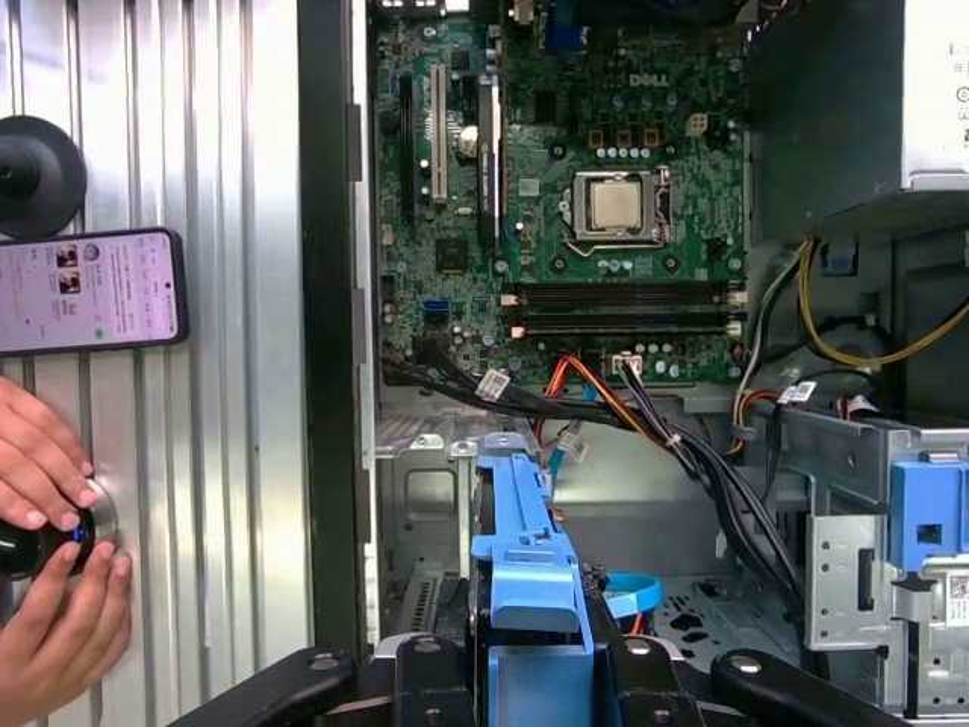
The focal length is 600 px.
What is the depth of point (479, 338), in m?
0.400
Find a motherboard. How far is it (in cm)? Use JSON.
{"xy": [560, 165], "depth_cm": 39.7}
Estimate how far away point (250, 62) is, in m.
0.409
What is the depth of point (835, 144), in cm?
30.9
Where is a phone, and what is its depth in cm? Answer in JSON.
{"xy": [96, 291], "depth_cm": 40.4}
